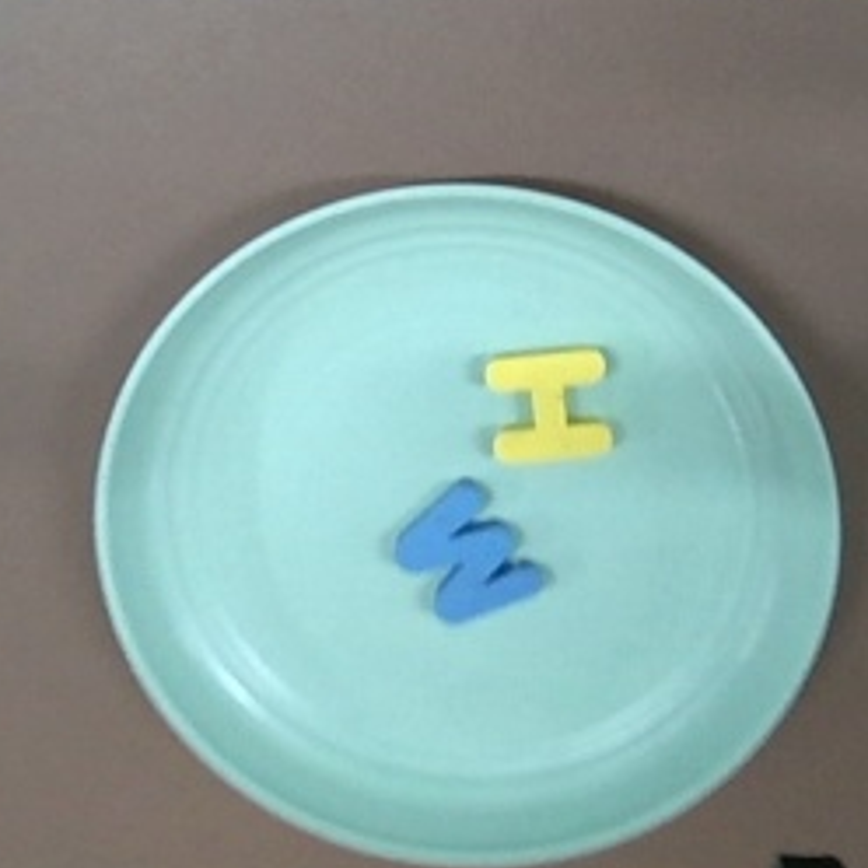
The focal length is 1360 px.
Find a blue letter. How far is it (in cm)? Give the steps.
Location: (474, 551)
Edge pixels: (429, 509), (501, 608)
Span in the image = √((501 − 429)² + (608 − 509)²) = 122 px
Physical span ≈ 3.6 cm
Distance = focal length × physical span ÷ span in the image = 1360 × 3.6 ÷ 122 = 40.1 cm
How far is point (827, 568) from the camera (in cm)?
36.0
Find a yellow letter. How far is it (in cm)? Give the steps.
Location: (551, 407)
Edge pixels: (543, 350), (555, 461)
Span in the image = √((555 − 543)² + (461 − 350)²) = 112 px
Physical span ≈ 3.1 cm
Distance = focal length × physical span ÷ span in the image = 1360 × 3.1 ÷ 112 = 37.6 cm
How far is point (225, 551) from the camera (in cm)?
38.8
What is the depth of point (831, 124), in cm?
34.8
